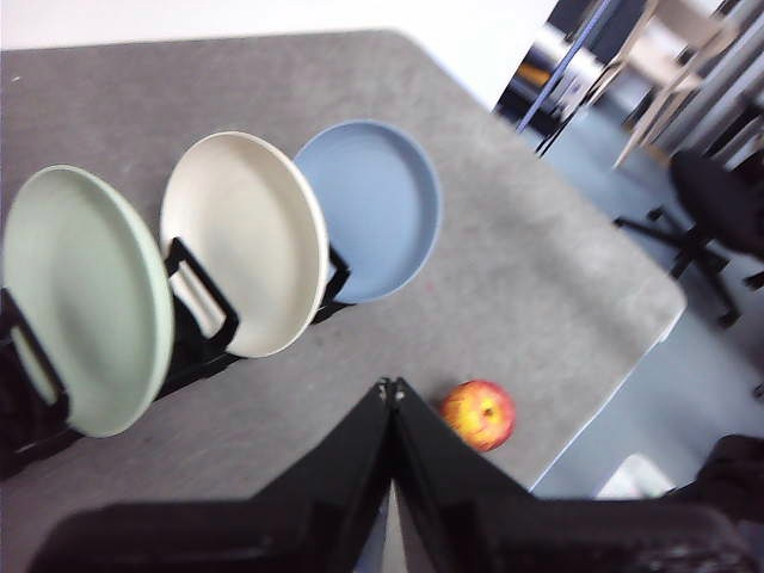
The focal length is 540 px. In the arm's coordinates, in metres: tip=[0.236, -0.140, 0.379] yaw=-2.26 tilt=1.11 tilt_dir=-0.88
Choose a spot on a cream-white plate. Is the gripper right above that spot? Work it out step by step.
Cream-white plate: pixel (242, 208)
Spot straight below the gripper: below the picture
Offset right in the picture ≈ -0.054 m
Offset up in the picture ≈ 0.320 m
Picture right, in the arm's axes = (cos(yaw), sin(yaw)) = (cos(-2.26), sin(-2.26)) = (-0.636, -0.772)
Picture up, in the arm's axes = (-sin(yaw), cos(yaw)) = (0.772, -0.636)
Move = offset right * picture right + offset up * picture up = -0.054 * (-0.636, -0.772) + 0.320 * (0.772, -0.636) = (0.281, -0.162) m
Target = tip + move = (0.236, -0.140) + (0.281, -0.162) = (0.517, -0.302) m
Distance to move = sqrt(0.281^2 + (-0.162)^2) = 0.324 m
Lined up (within 0.02 m)? 0.324 >= 0.02, so no
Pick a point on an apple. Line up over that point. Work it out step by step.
Apple: pixel (479, 408)
Spot straight below the gripper: below the picture
Offset right in the picture ≈ 0.216 m
Offset up in the picture ≈ 0.202 m
Picture right, in the arm's axes = (cos(yaw), sin(yaw)) = (cos(-2.26), sin(-2.26)) = (-0.636, -0.772)
Picture up, in the arm's axes = (-sin(yaw), cos(yaw)) = (0.772, -0.636)
Move = offset right * picture right + offset up * picture up = 0.216 * (-0.636, -0.772) + 0.202 * (0.772, -0.636) = (0.019, -0.295) m
Target = tip + move = (0.236, -0.140) + (0.019, -0.295) = (0.255, -0.435) m
Distance to move = sqrt(0.019^2 + (-0.295)^2) = 0.296 m
Lined up before the move (within 0.02 m)? 0.296 >= 0.02, so no
